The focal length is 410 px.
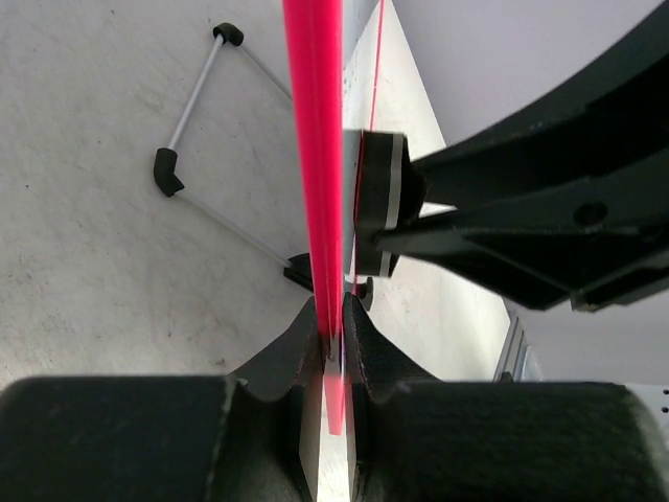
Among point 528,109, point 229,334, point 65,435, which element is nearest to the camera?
point 65,435

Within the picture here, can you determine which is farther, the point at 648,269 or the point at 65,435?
the point at 648,269

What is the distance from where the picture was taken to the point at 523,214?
0.140m

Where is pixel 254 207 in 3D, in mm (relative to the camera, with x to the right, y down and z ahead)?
(-53, -32, 266)

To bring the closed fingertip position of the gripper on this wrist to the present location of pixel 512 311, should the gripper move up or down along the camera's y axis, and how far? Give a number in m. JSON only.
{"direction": "down", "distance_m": 0.083}

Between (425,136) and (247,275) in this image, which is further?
(425,136)

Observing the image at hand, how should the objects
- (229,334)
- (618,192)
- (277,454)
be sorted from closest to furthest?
(277,454), (618,192), (229,334)

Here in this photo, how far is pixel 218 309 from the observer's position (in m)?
0.221

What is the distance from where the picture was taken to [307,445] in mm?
69

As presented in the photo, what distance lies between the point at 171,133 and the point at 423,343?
30.7 cm

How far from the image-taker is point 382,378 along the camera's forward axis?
7.6cm

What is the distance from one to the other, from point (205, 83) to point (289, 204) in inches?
3.76

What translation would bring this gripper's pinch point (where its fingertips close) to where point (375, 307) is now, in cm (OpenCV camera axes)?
(3.6, 2.7, 20.9)

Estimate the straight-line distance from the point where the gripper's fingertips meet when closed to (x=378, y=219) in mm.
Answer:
36

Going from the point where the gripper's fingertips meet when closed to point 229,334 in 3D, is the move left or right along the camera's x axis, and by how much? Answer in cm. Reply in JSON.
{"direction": "left", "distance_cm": 5.6}

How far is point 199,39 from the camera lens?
0.869 feet

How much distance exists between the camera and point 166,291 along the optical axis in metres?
0.198

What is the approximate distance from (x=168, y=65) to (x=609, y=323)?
77.0cm

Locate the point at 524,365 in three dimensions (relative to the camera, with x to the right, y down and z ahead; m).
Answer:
(0.330, 0.190, 0.718)

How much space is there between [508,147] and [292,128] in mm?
210

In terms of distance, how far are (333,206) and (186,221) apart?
172 millimetres

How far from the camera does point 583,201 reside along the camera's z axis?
131mm

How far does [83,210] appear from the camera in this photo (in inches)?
6.92

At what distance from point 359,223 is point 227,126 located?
15.5cm

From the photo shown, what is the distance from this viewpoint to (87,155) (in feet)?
0.604

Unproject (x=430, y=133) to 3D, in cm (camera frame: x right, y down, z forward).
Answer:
(15.1, -20.0, 66.0)

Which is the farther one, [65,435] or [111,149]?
[111,149]
